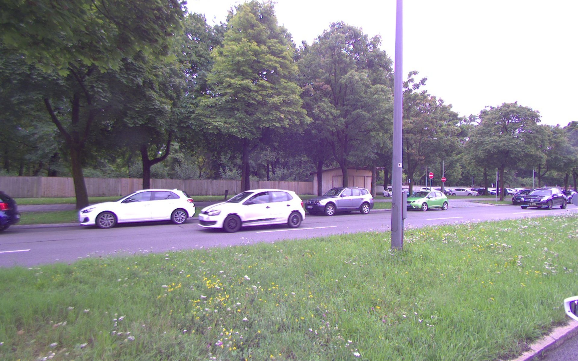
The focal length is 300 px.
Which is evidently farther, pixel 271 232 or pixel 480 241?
pixel 271 232

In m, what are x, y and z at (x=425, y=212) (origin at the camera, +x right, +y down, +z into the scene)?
(7.71, 1.67, 17.04)

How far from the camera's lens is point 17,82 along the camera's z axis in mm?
9856

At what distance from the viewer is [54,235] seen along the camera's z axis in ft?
28.8

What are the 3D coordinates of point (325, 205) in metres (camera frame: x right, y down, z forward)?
(1.93, 1.26, 16.70)

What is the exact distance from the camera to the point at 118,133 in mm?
17035

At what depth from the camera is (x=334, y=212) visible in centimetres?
1742

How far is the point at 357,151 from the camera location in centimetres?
2107

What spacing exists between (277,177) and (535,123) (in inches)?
1159

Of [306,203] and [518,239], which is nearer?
[518,239]

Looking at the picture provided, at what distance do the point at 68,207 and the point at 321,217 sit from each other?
44.9 feet

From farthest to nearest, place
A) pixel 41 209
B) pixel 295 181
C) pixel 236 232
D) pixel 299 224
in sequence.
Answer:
pixel 295 181 → pixel 41 209 → pixel 299 224 → pixel 236 232

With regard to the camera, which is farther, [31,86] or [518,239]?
[31,86]

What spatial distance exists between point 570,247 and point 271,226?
320 inches

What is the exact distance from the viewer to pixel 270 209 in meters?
10.6

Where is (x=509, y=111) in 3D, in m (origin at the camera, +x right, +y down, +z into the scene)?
(23.57, -7.39, 32.06)

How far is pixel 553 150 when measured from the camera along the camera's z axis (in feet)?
120

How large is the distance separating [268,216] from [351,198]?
332 inches

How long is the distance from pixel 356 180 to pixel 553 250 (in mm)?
33623

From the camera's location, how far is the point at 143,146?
21616 mm

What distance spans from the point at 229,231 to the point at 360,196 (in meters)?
10.5

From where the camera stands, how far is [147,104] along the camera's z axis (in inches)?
470

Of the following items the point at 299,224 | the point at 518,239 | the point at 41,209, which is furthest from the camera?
the point at 41,209
